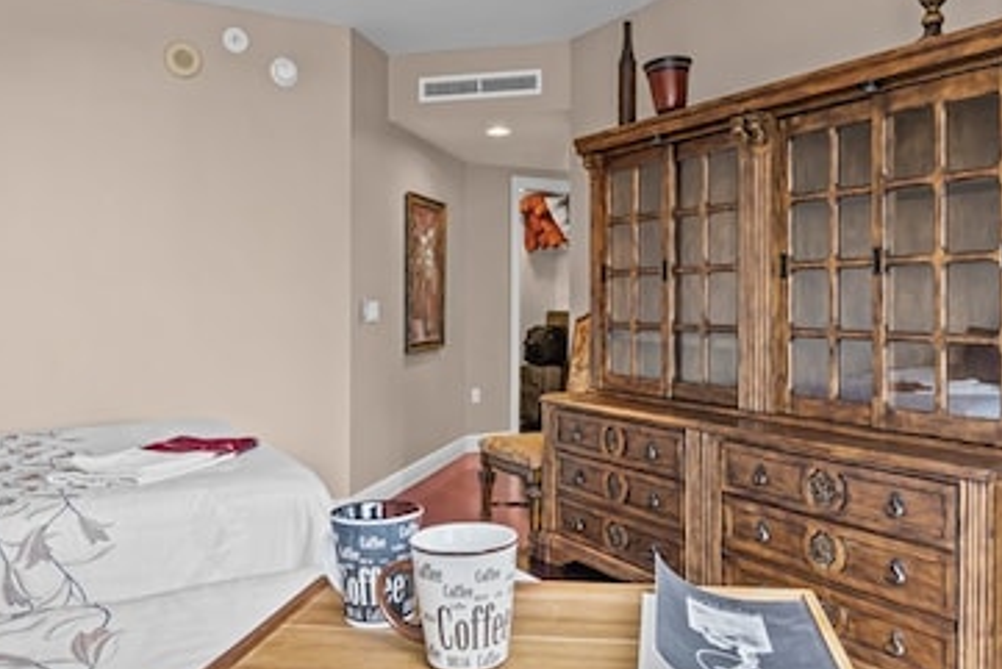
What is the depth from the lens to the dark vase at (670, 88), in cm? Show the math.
Edge pixels: (666, 54), (666, 113)
Physical span parallel to the image plane ≈ 21.7 cm
Span in pixels = 113 - 54 = 59 px
Focal length ≈ 900 px
Distance = focal length × physical span / span in pixels = 900 × 21.7 / 59 = 331.0 cm
